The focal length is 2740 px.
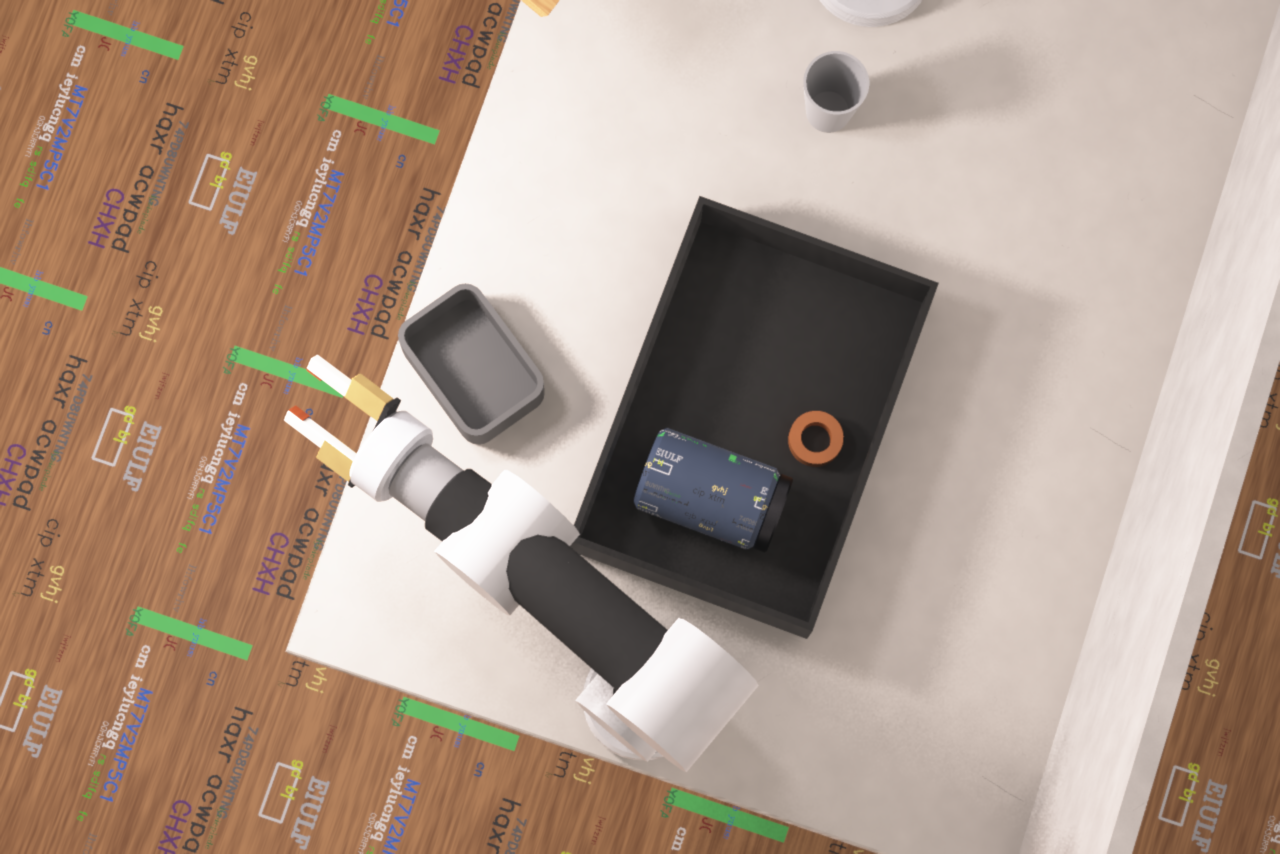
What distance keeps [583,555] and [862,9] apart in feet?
2.119

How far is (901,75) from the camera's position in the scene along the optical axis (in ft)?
9.545

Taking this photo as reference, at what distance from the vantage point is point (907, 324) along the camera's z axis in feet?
9.375

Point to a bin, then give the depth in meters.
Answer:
(471, 363), 2.843 meters

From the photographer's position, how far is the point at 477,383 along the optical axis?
111.80 inches

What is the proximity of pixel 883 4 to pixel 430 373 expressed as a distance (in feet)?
2.016

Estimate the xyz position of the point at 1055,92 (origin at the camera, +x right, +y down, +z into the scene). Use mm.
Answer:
(441, -355, 2908)

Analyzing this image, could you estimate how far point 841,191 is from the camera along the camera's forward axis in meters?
2.885

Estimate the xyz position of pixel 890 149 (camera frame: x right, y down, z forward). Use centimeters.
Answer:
(26.4, -29.3, 289.5)

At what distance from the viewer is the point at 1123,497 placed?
2.831 meters

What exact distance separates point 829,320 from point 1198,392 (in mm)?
431

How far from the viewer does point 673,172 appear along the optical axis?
2.887 metres

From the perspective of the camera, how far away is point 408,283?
3682mm

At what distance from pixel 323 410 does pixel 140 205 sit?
1.237 feet

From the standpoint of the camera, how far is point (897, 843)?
2763mm

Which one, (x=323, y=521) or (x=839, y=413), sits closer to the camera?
(x=839, y=413)

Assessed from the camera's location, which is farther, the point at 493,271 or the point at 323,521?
the point at 323,521
